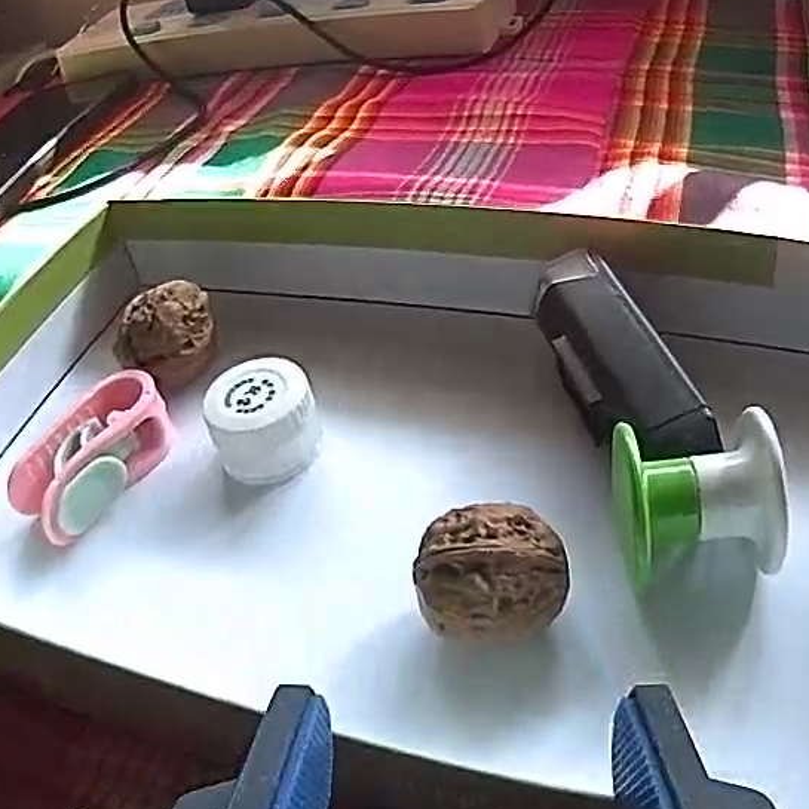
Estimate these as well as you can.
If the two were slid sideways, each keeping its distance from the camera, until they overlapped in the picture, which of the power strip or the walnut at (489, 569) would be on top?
the walnut
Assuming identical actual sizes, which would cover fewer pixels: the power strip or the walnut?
the power strip
